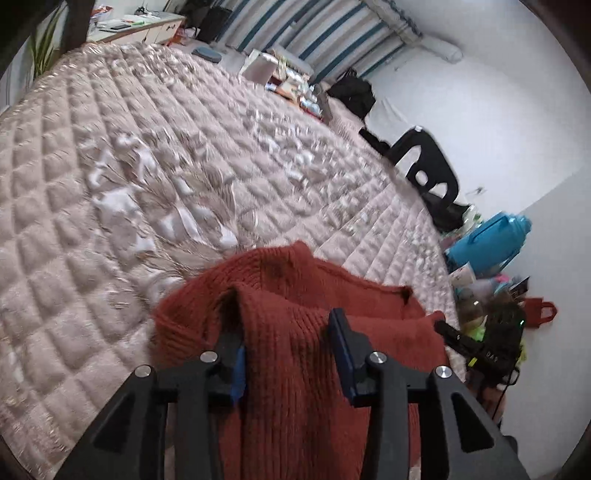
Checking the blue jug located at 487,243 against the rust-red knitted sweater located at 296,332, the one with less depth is the rust-red knitted sweater.
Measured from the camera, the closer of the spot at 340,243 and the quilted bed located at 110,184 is the quilted bed located at 110,184.
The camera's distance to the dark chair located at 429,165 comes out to 576 mm.
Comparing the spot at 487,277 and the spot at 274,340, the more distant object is the spot at 487,277.
